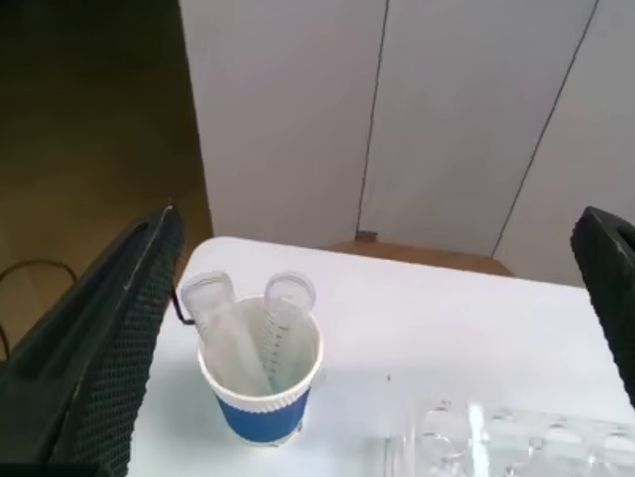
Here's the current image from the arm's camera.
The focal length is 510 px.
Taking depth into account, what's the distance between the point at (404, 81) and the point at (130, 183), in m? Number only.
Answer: 1.045
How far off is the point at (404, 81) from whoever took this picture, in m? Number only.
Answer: 1.110
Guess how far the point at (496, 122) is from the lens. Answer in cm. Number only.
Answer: 115.1
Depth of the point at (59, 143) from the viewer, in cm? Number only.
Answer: 187.8
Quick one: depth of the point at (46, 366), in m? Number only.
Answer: 0.076
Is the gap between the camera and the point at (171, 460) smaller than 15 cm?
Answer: no
